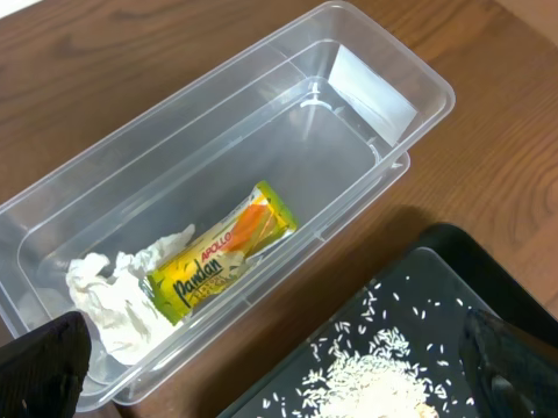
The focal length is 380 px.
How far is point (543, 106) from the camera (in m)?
0.407
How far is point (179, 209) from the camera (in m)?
0.339
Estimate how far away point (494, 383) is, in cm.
8.2
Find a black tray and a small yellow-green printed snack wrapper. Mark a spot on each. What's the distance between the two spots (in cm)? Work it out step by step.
Black tray: pixel (448, 279), depth ≈ 32.3 cm
Small yellow-green printed snack wrapper: pixel (207, 267), depth ≈ 30.1 cm
Difference in the image plane ≈ 20.4 cm
Depth difference = 32.3 - 30.1 = 2.2 cm
Straight-line distance = sqrt(difference in the image plane^2 + depth difference^2) = sqrt(20.4^2 + 2.2^2) = 20.5 cm
